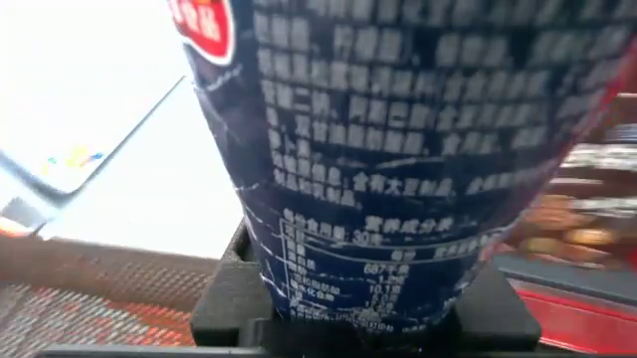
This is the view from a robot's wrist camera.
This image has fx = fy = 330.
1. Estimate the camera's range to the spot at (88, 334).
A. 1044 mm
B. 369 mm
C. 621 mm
B. 369 mm
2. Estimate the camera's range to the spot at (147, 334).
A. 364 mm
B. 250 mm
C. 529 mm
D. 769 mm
A. 364 mm
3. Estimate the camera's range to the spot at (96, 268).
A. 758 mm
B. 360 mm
B. 360 mm
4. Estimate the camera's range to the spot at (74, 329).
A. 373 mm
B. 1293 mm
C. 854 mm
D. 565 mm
A. 373 mm
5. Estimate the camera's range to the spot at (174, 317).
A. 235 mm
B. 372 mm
B. 372 mm
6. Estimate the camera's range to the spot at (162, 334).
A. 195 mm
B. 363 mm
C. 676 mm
B. 363 mm
